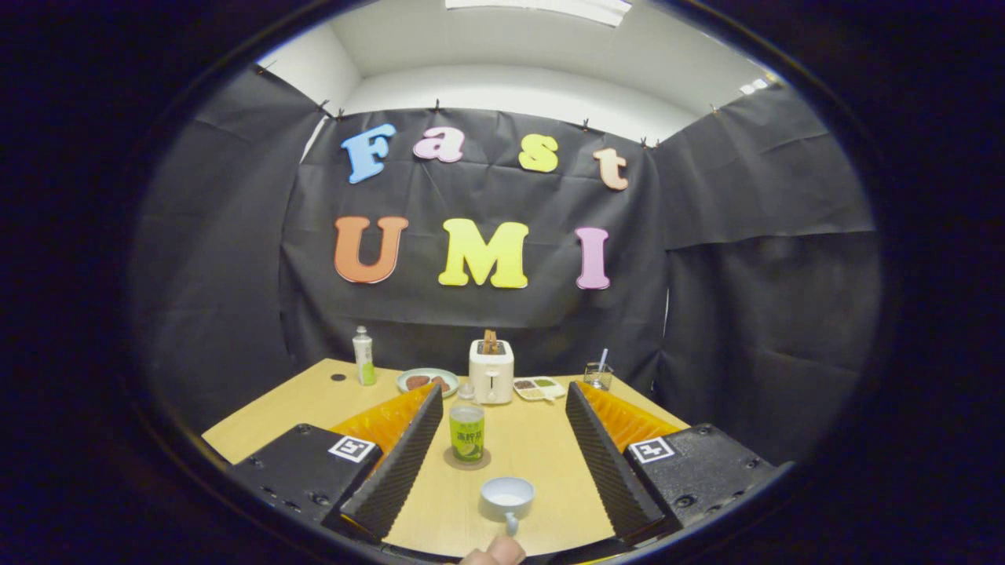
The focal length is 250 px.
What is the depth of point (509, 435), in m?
0.47
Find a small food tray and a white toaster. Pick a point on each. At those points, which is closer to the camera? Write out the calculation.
Small food tray: pixel (531, 387), depth: about 75.2 cm
White toaster: pixel (490, 367), depth: about 63.2 cm
Comparison: 63.2 < 75.2
Closer: white toaster
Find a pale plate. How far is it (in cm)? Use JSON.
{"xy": [430, 373], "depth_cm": 77.6}
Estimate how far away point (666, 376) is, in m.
0.98
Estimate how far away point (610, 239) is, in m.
1.04
